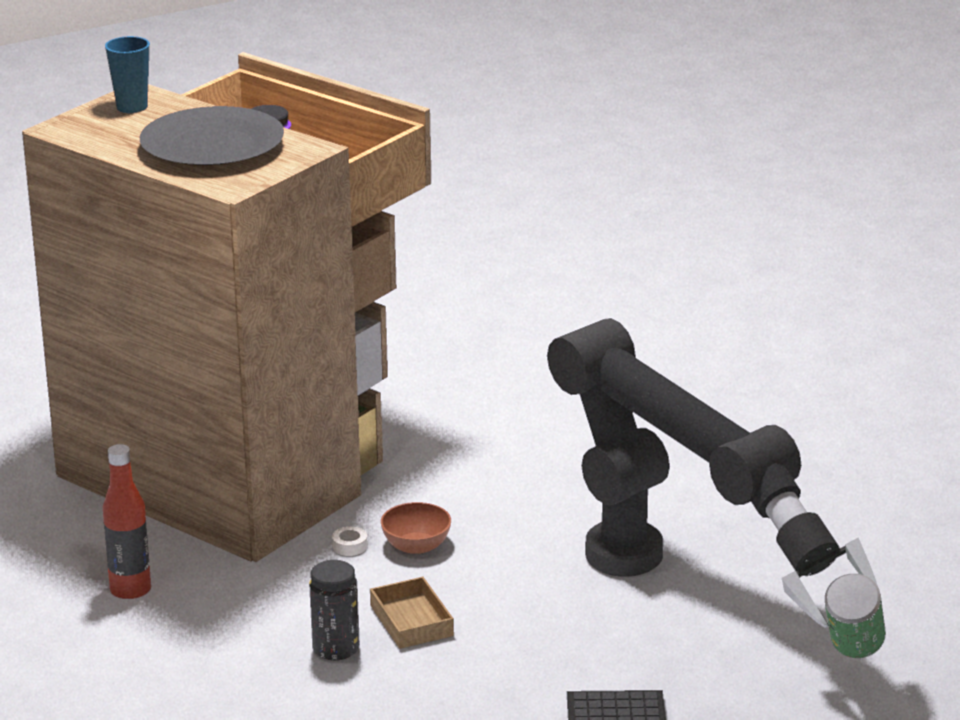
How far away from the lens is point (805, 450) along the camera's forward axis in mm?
4220

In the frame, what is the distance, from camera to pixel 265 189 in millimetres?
3719

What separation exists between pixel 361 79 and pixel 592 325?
72.87 inches

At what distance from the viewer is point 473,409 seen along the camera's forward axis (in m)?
4.346

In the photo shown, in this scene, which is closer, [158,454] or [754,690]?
[754,690]

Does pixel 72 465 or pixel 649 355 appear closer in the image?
pixel 72 465

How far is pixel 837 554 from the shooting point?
362.8cm

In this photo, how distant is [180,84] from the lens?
5.566m

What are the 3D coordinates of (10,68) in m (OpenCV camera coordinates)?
(-0.986, -0.612, 5.654)

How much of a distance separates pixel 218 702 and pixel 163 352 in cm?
54.6

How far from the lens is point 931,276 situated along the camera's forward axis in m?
4.750

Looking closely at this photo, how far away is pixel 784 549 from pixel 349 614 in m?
0.601

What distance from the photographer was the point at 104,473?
409.4 cm

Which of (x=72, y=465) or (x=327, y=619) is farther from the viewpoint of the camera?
(x=72, y=465)

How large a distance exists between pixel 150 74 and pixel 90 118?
1693 millimetres

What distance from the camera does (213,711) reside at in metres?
3.624

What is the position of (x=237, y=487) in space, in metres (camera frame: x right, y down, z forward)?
(-0.352, 0.185, 3.904)
